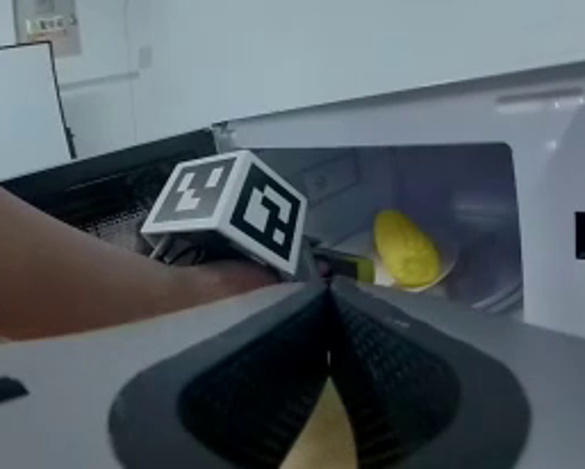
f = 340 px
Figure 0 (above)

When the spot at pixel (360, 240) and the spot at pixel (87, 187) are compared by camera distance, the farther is the spot at pixel (360, 240).
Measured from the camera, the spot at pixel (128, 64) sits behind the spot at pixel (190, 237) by 1889 millimeters.
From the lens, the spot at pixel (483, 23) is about 506 millimeters away.
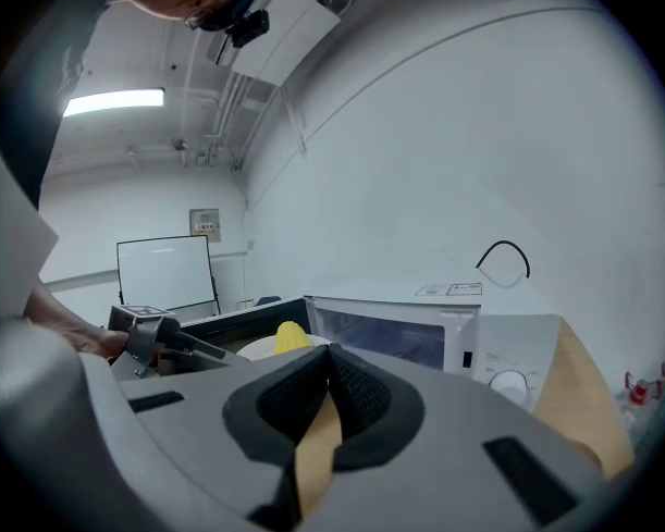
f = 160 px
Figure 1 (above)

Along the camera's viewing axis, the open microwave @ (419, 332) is 422 millimeters out.
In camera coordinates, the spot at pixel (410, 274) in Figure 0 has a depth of 346 millimeters.
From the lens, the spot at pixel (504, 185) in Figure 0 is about 375 millimeters away.
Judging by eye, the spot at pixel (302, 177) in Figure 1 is 1199 millimeters from the camera.
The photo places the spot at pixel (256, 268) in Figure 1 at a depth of 2192 millimeters.
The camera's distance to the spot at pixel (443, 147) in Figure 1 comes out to 508 millimeters.
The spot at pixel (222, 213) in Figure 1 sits 2087 millimeters from the camera.
